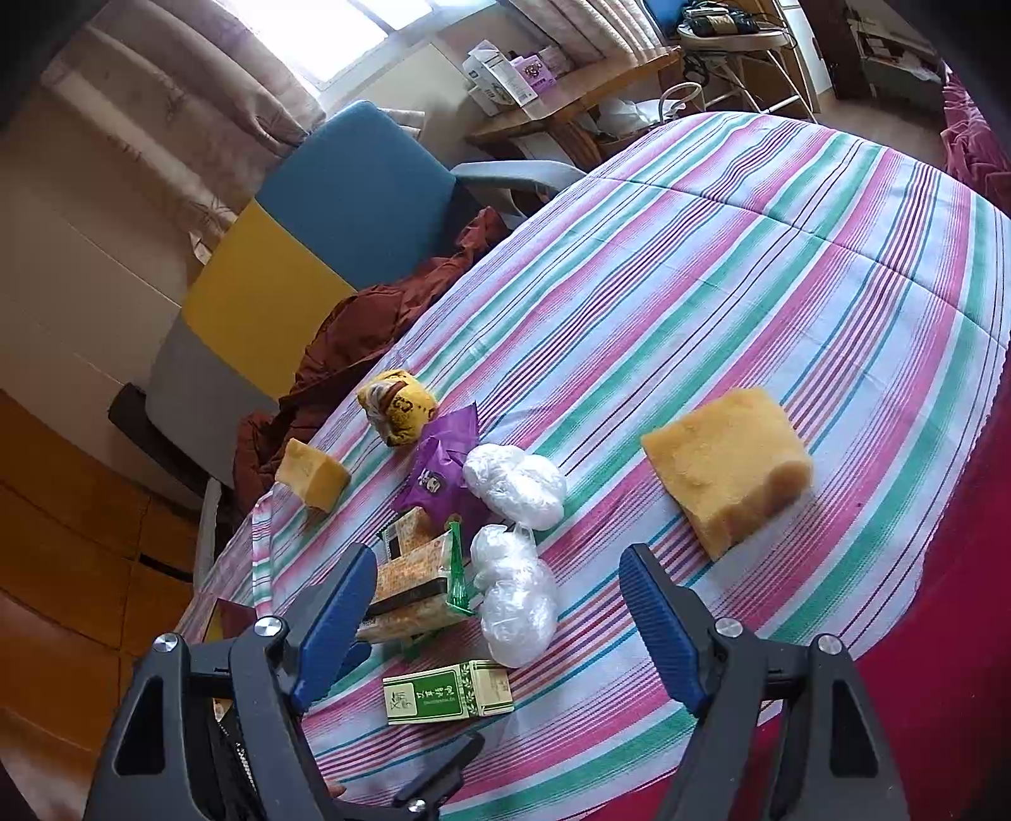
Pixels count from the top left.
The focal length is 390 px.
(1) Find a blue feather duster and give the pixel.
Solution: I can't find the blue feather duster in this picture.
(2) rust-red cloth visible?
Solution: yes
(3) I'm about to grab the bags located at (515, 486). How wide is it? A rough figure will do. Answer in a sentence.
Solution: The real-world width of the bags located at (515, 486) is close to 4 cm.
